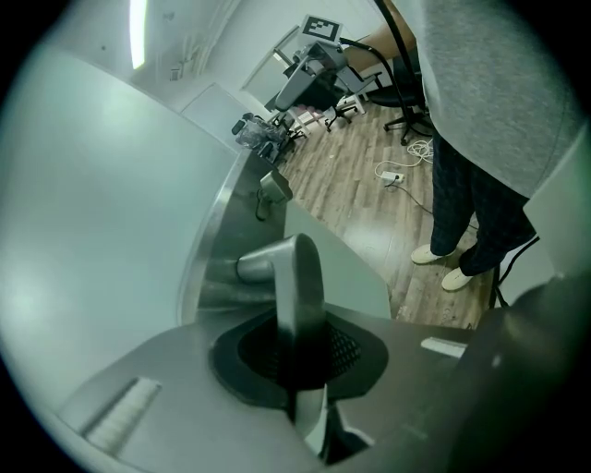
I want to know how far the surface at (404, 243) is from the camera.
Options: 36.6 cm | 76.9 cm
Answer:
76.9 cm
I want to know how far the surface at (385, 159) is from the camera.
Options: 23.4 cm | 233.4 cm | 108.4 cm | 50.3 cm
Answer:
108.4 cm
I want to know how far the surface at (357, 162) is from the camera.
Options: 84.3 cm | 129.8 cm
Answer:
129.8 cm
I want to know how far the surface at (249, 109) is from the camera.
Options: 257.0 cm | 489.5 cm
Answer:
257.0 cm
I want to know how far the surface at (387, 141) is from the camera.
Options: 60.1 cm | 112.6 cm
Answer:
112.6 cm
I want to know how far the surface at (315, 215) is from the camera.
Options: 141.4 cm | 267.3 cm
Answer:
141.4 cm
